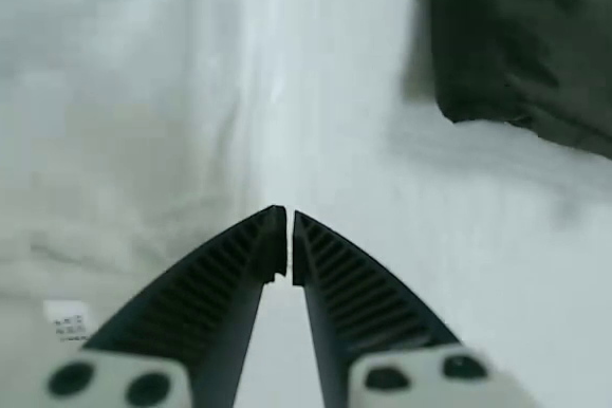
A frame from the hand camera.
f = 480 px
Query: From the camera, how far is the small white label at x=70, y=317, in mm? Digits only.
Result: 157
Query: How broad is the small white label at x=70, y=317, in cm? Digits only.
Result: 1.4
